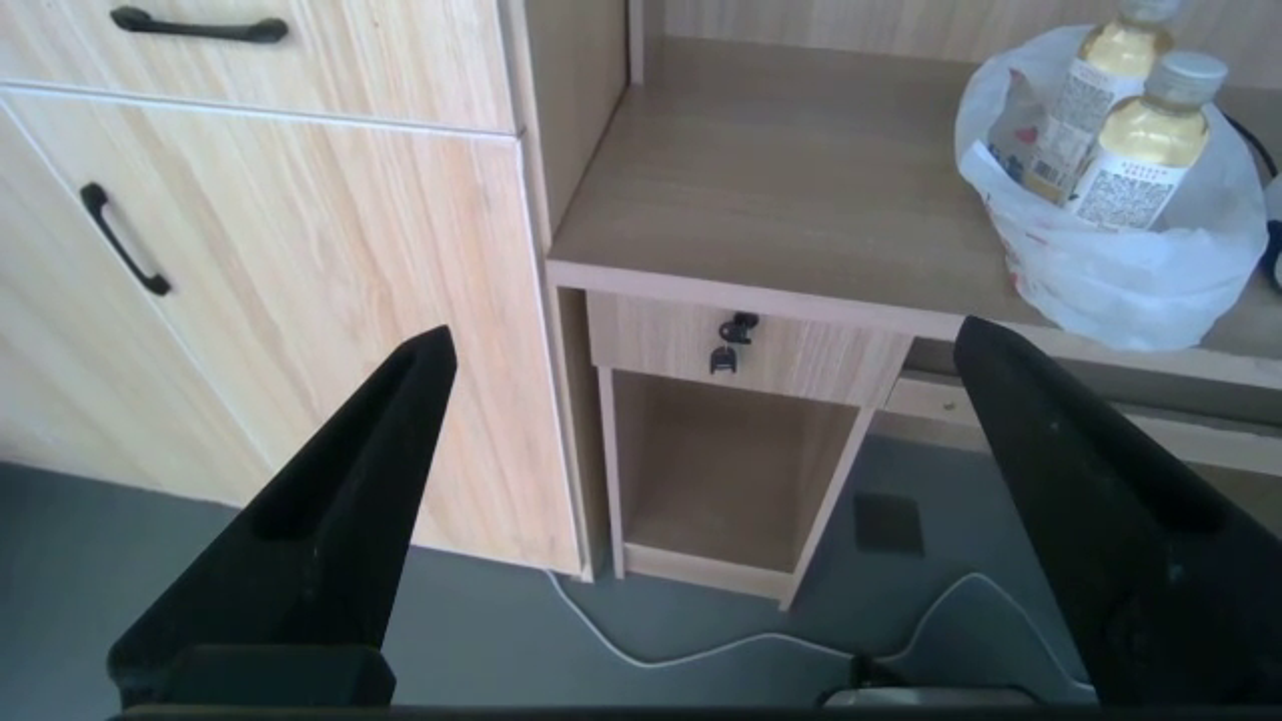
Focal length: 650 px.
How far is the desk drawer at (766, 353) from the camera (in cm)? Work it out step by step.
Actual size ~ 26.2 cm
Opposite edges: (589, 329), (885, 370)
Size in the image = sqrt((885 - 589)**2 + (370 - 329)**2) = 299 px
Distance = focal length * actual size / size in the image = 650 * 26.2 / 299 = 57.0 cm
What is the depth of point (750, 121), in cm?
65.5
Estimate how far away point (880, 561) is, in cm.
101.5
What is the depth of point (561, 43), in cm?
47.4
